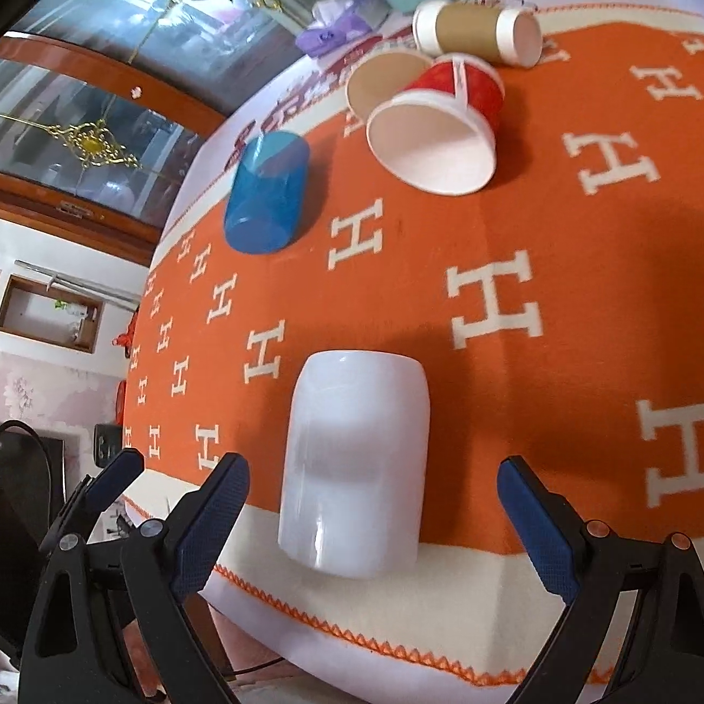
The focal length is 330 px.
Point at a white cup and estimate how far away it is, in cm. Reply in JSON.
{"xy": [359, 424], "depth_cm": 12.8}
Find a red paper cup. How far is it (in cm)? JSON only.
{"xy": [431, 135], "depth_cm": 14.5}
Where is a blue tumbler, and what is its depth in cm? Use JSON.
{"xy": [263, 211], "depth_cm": 22.7}
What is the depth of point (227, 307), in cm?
30.9
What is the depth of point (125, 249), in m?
1.034
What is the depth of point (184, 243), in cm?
45.9
